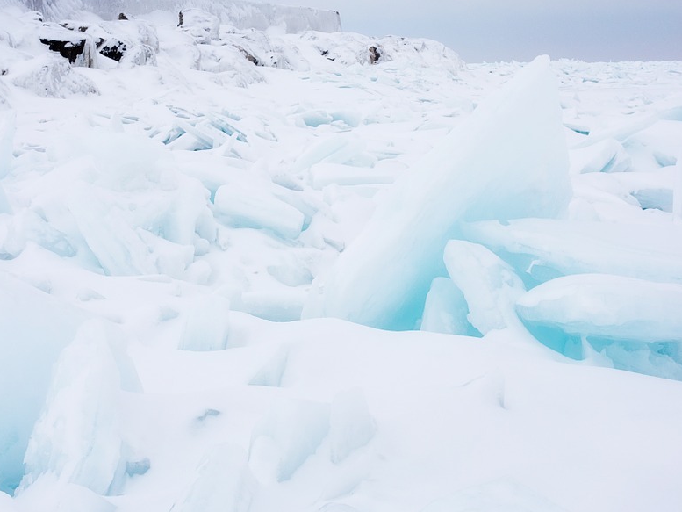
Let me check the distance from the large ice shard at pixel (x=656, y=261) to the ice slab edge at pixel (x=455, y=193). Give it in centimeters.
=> 73
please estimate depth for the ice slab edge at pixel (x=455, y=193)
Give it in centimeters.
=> 269
